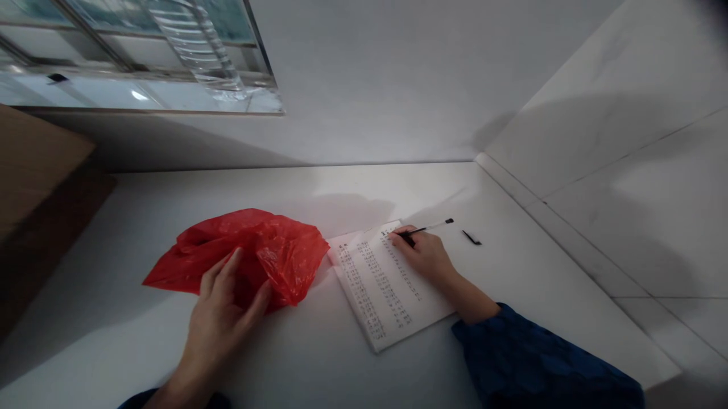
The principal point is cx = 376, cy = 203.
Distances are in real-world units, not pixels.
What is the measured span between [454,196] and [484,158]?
22.7cm

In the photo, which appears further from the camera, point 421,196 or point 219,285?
point 421,196

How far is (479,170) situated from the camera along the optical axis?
1.822 feet

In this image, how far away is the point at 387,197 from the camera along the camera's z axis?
0.42 meters

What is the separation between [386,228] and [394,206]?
77 millimetres

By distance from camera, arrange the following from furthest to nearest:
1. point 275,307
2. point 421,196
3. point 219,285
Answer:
point 421,196
point 275,307
point 219,285

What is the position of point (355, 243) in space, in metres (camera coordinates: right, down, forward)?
(-0.037, 0.095, 0.324)

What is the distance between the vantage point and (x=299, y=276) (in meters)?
0.20

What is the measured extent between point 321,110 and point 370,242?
0.34 m

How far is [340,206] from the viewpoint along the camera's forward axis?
385 mm

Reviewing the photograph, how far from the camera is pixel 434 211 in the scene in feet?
1.33

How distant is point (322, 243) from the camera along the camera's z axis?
0.22 metres

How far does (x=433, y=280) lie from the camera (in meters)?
0.27

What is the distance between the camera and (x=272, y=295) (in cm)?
23.2

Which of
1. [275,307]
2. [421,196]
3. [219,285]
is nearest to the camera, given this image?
[219,285]

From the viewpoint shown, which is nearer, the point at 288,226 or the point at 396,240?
the point at 288,226

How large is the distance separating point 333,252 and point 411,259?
13.2cm

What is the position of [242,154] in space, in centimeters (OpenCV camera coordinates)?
(-27.8, -13.7, 37.5)

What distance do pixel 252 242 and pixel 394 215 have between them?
0.26 metres

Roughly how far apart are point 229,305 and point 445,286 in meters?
0.27

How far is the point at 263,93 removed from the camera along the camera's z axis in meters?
0.35

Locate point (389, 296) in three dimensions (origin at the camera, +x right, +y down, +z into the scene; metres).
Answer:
(0.022, 0.188, 0.275)
